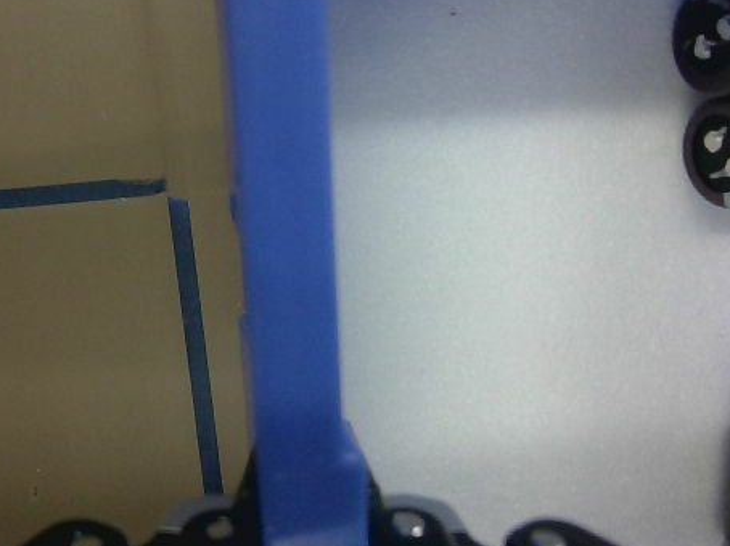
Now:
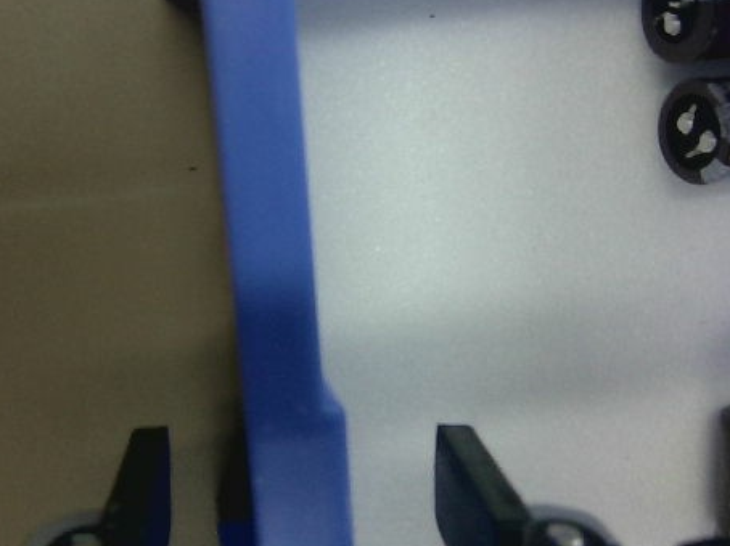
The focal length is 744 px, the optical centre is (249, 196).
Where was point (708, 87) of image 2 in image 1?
moved
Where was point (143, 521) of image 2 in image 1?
on the gripper
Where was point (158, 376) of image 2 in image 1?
out of view
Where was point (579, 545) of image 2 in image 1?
on the gripper
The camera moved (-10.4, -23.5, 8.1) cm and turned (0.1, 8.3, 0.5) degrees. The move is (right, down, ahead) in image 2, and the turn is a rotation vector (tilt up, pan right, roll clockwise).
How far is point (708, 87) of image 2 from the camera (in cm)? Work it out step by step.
Match in image 1: it moved, so can't triangulate
Estimated depth ~ 20.7 cm
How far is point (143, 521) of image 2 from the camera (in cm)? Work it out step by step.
Match in image 1: it moves with the camera, so can't triangulate
Estimated depth ~ 12.2 cm
